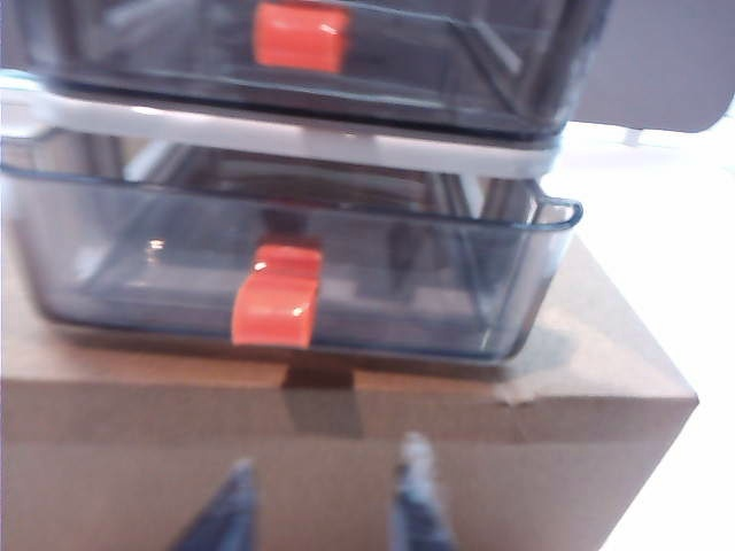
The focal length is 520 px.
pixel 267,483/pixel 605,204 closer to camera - Pixel 267,483
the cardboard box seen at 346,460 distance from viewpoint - 151 mm
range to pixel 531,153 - 116 mm
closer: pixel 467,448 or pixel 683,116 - Pixel 467,448
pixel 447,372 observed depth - 145 mm
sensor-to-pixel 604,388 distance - 148 mm
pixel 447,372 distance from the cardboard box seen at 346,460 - 39 mm
